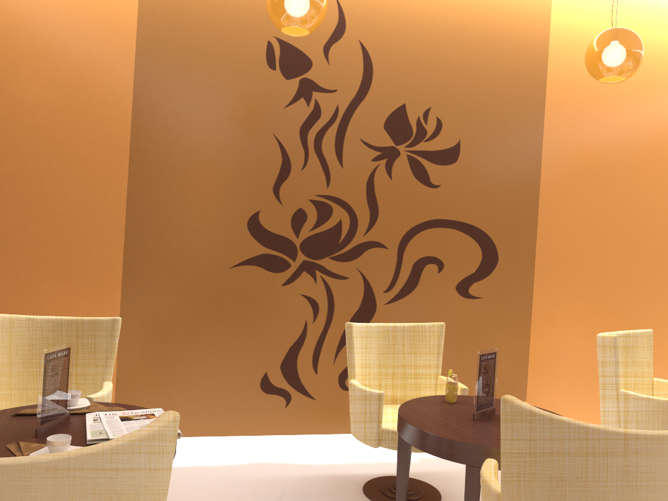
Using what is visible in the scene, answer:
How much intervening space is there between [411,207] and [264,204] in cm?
110

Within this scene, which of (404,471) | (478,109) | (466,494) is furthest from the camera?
(478,109)

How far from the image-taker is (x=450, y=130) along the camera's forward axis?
441cm

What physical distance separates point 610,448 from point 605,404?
7.76 ft

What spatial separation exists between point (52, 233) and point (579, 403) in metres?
4.19

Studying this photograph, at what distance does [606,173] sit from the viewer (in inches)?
187

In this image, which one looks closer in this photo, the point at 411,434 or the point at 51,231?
the point at 411,434

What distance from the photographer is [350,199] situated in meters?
4.23

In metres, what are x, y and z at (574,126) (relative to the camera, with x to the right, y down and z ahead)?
(1.94, -1.00, 4.67)

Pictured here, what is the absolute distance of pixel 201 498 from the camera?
3281mm

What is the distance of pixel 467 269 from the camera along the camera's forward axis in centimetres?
447

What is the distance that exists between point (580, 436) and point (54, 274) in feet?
10.8

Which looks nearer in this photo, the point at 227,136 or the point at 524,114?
the point at 227,136

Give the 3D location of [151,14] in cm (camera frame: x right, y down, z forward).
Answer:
(-122, -158, 387)

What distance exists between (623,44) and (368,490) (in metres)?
2.91

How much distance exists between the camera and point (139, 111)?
12.7 feet

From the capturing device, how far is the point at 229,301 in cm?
404

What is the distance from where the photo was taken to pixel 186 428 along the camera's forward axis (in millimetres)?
3985

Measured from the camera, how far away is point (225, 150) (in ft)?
13.2

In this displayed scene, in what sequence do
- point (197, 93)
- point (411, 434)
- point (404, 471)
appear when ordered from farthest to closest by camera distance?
point (197, 93), point (404, 471), point (411, 434)

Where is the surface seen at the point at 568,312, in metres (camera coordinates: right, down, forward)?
(1.90, 0.51, 4.69)

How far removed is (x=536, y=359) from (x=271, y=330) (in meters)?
2.15

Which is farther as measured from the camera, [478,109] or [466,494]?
[478,109]
